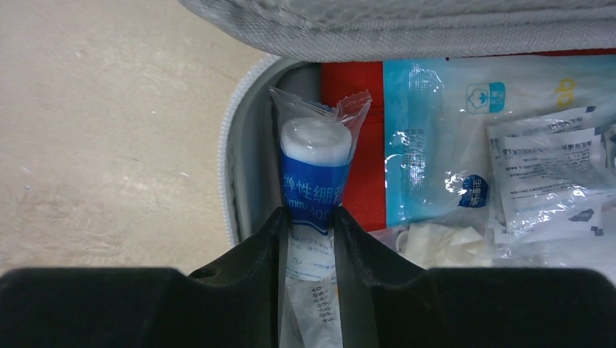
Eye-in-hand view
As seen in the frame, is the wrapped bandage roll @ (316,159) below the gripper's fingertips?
no

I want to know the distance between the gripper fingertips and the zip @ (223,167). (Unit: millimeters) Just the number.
55

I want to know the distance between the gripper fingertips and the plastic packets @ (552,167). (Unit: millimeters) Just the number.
111

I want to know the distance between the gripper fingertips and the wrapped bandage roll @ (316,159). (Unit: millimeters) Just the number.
34

